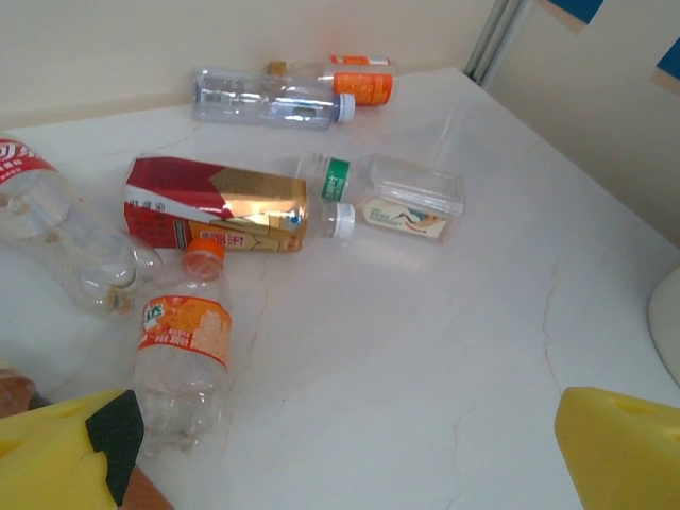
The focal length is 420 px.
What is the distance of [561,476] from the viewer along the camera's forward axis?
302 mm

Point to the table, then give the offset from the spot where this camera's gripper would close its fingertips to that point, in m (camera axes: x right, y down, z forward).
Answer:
[425, 352], offset (0.068, 0.046, 0.251)

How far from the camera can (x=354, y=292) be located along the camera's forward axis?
1.202ft

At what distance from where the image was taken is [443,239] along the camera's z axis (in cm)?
41.9

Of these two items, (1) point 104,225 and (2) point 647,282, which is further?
(2) point 647,282

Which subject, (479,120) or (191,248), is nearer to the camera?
(191,248)

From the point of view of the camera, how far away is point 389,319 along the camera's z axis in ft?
1.172

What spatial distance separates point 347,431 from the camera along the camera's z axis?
291mm

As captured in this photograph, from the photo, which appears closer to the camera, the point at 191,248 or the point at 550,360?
the point at 191,248

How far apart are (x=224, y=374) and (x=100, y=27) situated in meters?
0.346

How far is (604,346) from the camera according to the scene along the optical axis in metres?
0.387

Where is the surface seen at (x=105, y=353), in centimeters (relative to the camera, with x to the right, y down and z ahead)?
(-16.4, 6.9, 28.8)

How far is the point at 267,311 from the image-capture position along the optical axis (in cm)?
33.7

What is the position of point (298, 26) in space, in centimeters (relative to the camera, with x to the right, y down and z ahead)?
(-5.1, -27.2, 49.4)

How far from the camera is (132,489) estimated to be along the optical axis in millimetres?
203

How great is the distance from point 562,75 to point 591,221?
0.873 feet

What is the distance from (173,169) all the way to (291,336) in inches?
6.26

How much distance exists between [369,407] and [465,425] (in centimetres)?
7.5
